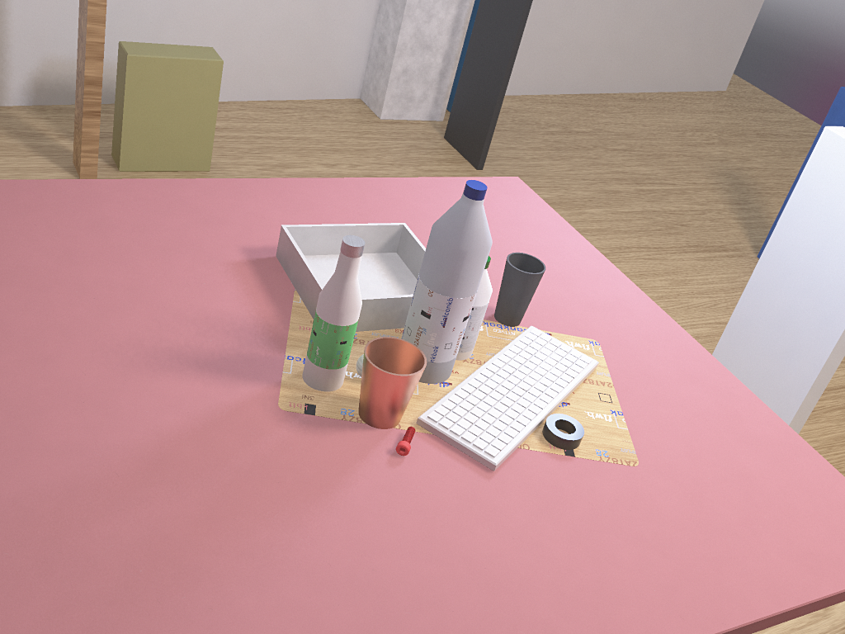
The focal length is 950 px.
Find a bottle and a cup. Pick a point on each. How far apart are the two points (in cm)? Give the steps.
Bottle: at (335, 321), depth ≈ 128.0 cm
Cup: at (384, 386), depth ≈ 125.5 cm
Gap in the image plane ≈ 10.9 cm
Depth gap = 128.0 − 125.5 = 2.5 cm
Distance = √(gap in the image plane² + depth gap²) = √(10.9² + 2.5²) = 11.2 cm
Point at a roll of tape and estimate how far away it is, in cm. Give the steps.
Pixel: (560, 437)
Opposite edges: (544, 423), (581, 439)
Span in pixels = √((581 − 544)² + (439 − 423)²) = 40 px
Actual span ≈ 5.6 cm
Depth = focal length × actual span / span in pixels = 950 × 5.6 / 40 = 133.0 cm
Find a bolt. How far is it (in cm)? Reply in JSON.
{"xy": [406, 442], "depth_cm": 126.8}
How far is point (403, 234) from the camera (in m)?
1.690
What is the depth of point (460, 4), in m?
4.194
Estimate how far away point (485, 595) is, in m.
1.104
